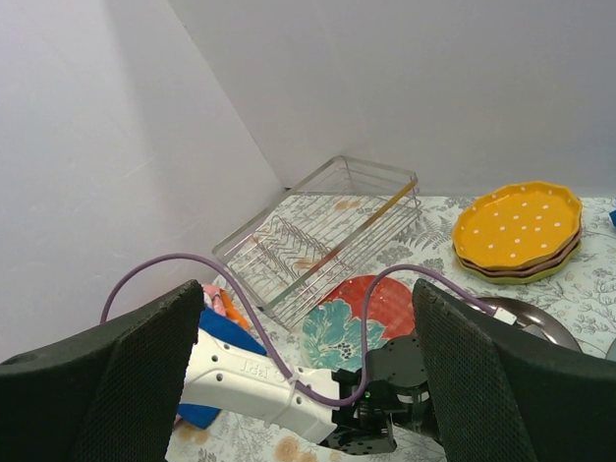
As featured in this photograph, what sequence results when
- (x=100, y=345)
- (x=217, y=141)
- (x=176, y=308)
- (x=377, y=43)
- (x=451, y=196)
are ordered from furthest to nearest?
(x=217, y=141), (x=451, y=196), (x=377, y=43), (x=176, y=308), (x=100, y=345)

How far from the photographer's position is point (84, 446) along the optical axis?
2.86 inches

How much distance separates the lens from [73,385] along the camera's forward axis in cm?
6.9

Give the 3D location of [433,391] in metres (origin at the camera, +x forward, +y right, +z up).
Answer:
(0.122, 0.040, -0.052)

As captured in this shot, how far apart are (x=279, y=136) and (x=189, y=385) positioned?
2.651ft

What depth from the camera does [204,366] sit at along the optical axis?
14.36 inches

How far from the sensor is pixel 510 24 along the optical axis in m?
0.582

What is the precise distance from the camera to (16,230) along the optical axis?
72.8cm

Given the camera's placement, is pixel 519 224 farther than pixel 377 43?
No

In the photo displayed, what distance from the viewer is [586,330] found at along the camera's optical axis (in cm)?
50.4

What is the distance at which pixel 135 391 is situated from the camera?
9.2cm

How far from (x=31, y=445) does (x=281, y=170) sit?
1.127 metres

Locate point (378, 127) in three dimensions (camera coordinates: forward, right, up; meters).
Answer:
(0.854, 0.156, 0.229)

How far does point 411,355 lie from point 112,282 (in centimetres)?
73.4

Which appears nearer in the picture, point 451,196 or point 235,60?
point 451,196

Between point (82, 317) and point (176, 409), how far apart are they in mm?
841

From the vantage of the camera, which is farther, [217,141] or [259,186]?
[259,186]

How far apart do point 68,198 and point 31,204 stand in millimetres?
65

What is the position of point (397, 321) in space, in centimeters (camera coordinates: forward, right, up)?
(63.7, 14.8, -15.1)

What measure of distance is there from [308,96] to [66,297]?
68.6 centimetres

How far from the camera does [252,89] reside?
0.988 m

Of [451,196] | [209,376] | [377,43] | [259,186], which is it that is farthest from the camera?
[259,186]

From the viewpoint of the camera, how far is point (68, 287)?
80.0 centimetres
